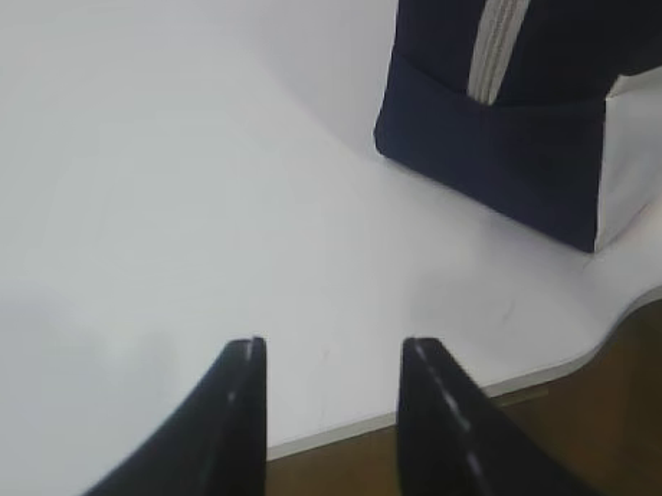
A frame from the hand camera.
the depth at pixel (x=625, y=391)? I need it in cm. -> The depth is 109.6 centimetres.
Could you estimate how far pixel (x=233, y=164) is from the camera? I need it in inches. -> It's 17.2 inches away.
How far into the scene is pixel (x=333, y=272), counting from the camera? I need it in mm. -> That's 385 millimetres.
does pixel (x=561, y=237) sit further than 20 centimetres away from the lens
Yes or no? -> Yes.
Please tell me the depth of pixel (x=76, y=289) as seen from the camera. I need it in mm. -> 399 millimetres from the camera.
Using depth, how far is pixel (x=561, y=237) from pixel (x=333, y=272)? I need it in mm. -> Around 121 millimetres, point to point.
